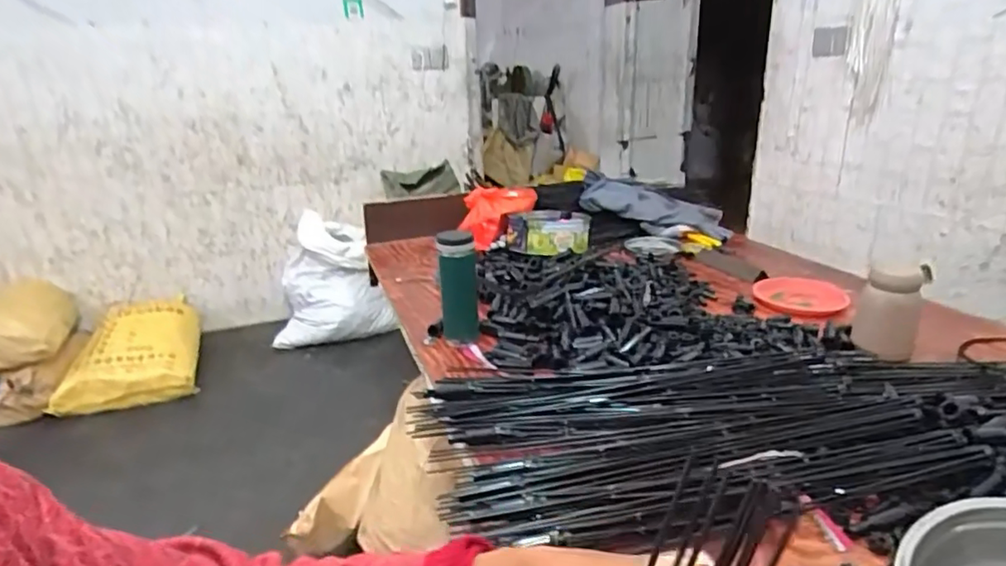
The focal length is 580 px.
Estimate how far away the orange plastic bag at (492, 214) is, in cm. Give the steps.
Opposite edges: (463, 200), (536, 200)
True span ≈ 18.7 cm
Apparent span = 536 - 463 = 73 px
Depth = focal length * true span / apparent span = 580 * 18.7 / 73 = 148.6 cm
